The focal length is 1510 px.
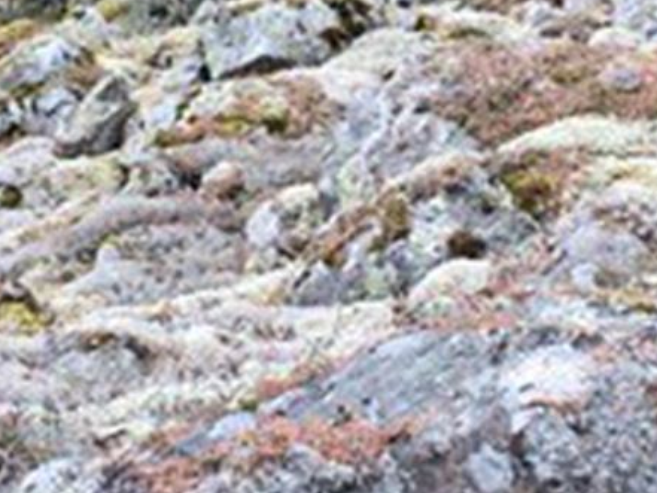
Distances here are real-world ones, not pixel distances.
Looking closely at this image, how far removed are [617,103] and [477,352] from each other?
6.61m

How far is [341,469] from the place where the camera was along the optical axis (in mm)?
4023

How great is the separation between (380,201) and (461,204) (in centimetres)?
50

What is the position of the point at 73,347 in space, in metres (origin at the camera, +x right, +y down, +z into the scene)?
(-1.32, 0.52, 7.86)

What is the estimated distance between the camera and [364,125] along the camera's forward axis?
11.5m

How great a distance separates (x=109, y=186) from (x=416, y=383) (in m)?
8.91

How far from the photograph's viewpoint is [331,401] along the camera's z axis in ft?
14.8

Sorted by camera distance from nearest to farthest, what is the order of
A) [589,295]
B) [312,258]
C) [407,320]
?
[589,295] → [407,320] → [312,258]

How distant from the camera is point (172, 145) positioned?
13044 mm

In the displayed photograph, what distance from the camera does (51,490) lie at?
4.45 m

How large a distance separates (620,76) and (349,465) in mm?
7489

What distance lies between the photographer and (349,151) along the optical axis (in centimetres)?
1148

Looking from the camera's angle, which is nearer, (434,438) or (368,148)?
(434,438)

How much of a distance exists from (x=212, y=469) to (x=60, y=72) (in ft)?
38.7

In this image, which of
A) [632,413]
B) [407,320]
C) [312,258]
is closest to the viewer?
[632,413]

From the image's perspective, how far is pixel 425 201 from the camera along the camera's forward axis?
9006 mm

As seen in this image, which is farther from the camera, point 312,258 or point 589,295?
point 312,258

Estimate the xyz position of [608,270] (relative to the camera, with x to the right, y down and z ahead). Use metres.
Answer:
(1.37, 0.11, 7.52)

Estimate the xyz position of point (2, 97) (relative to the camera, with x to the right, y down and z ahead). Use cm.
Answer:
(-334, -152, 1525)

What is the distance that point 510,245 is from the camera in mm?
8731

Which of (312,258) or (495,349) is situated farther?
(312,258)

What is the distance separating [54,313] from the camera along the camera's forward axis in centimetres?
955

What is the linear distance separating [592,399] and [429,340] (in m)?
0.67
